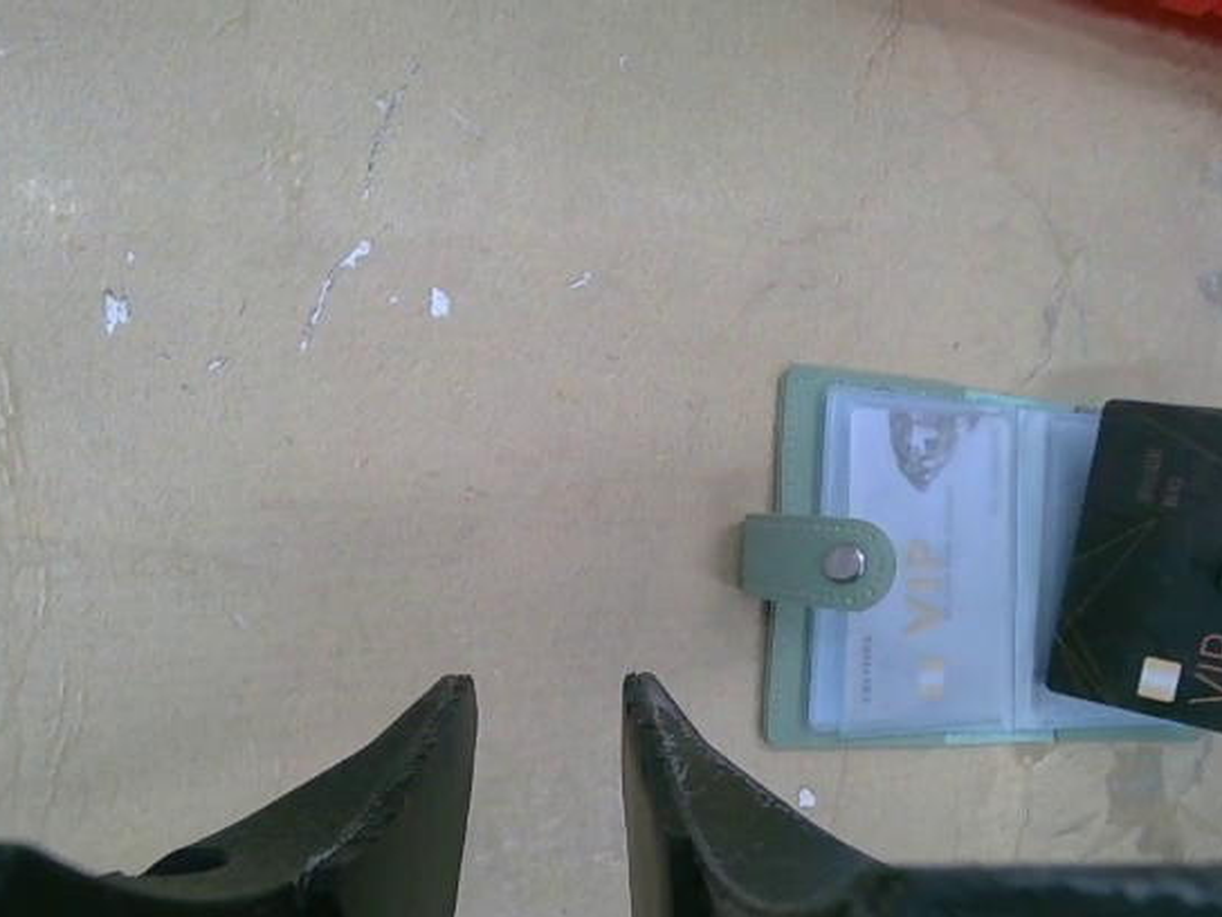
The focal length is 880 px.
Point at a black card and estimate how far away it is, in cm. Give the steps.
Location: (1191, 484)
Edges: (1157, 715), (1218, 409)
Size in pixels = √((1218 − 1157)² + (715 − 409)²) = 312 px
Physical size ≈ 8.5 cm
Distance from the camera = focal length × physical size ÷ size in pixels = 880 × 8.5 ÷ 312 = 24.0 cm
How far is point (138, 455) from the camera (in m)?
0.191
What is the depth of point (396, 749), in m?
0.106
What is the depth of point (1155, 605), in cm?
23.9
